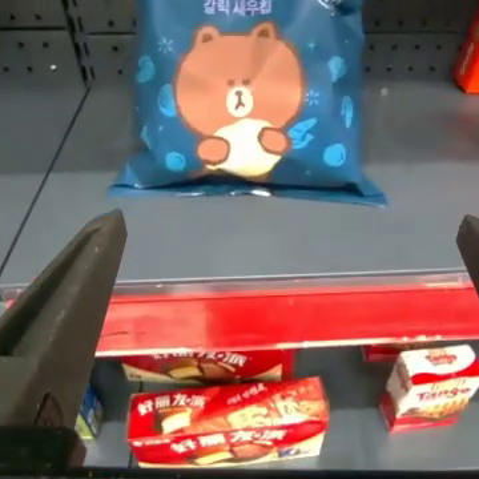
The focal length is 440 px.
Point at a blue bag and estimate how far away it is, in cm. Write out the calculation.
Location: (249, 71)
Endpoints: (136, 92), (359, 102)
Size in pixels = sqrt((359 - 136)^2 + (102 - 92)^2) = 223 px
Real size ≈ 14.9 cm
Depth = focal length * real size / size in pixels = 440 * 14.9 / 223 = 29.4 cm
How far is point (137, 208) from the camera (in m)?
0.30
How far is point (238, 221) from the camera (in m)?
0.29
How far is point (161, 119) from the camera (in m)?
0.28
